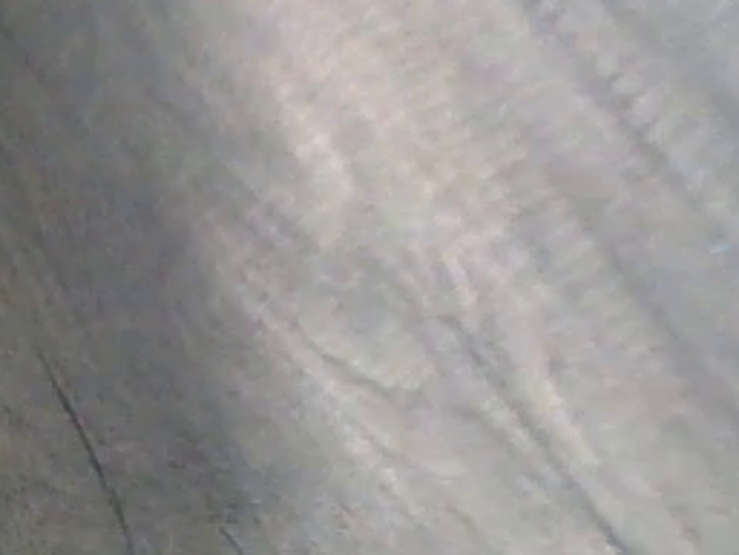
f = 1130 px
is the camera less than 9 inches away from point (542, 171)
no
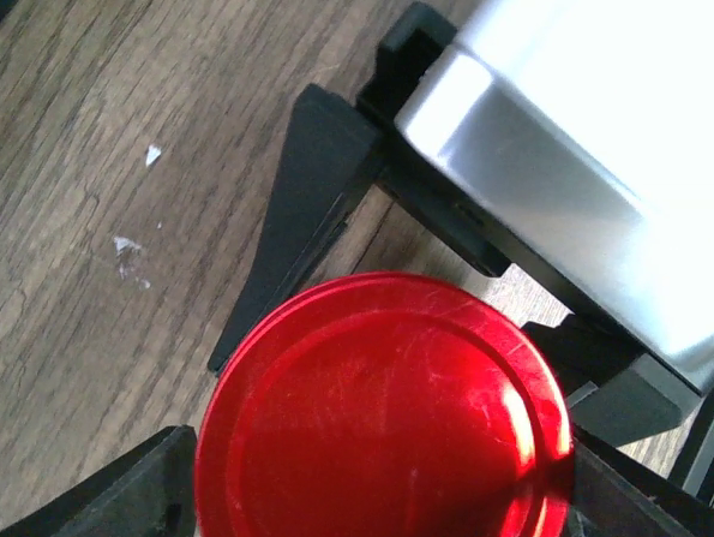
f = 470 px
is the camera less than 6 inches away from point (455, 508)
yes
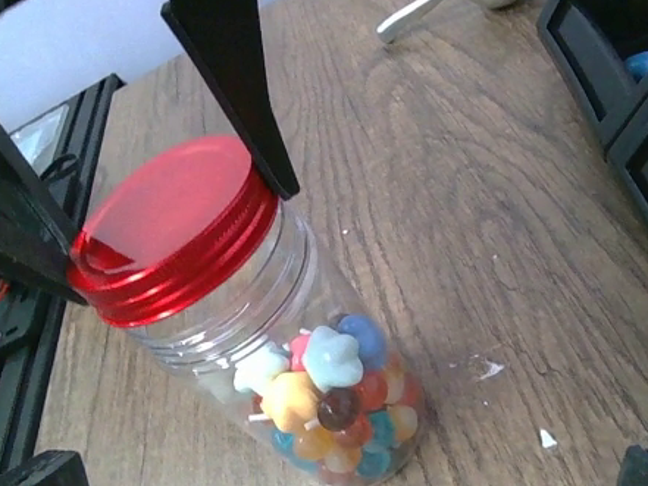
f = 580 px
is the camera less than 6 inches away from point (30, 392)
no
